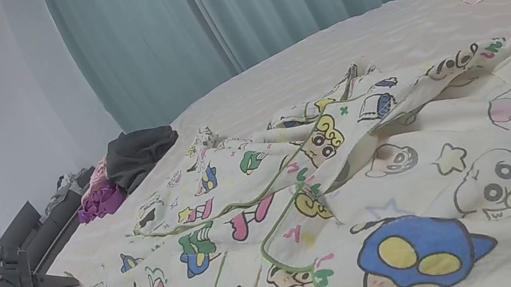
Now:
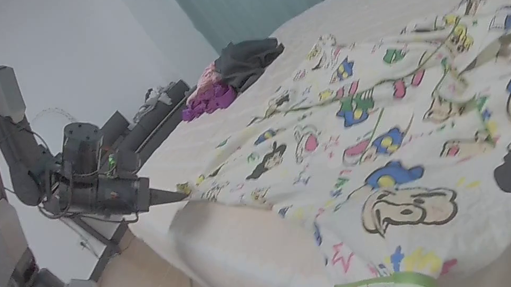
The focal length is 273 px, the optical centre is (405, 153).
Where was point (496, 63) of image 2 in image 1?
[369, 175]
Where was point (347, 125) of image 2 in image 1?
[190, 275]
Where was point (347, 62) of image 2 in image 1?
[210, 168]
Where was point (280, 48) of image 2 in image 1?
[174, 137]
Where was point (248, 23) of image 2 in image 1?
[159, 104]
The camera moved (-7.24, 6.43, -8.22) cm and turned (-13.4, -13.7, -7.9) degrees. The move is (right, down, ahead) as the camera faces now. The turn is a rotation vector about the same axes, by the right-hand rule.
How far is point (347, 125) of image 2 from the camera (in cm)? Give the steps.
Same point in image 1: (190, 275)
Lens distortion: too large to triangulate
Depth ~ 31.0 cm
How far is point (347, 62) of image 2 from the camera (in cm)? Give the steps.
Same point in image 1: (210, 168)
Lens distortion: too large to triangulate
Depth ~ 42.9 cm
